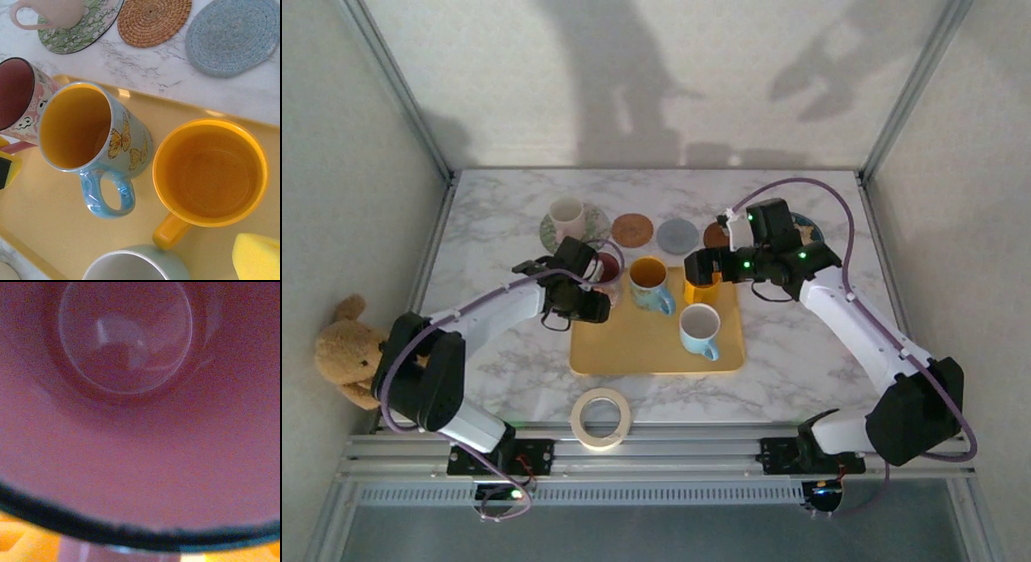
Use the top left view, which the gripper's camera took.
> gripper aperture needed for the orange cup near (211, 170)?
about 8.0 cm
> Which is at a greater distance from the camera, the pink cup near (13, 93) or the orange cup near (211, 170)?
the pink cup
> What's the straight distance from the orange cup near (211, 170) over to the pink cup near (13, 93)?
about 25.1 cm
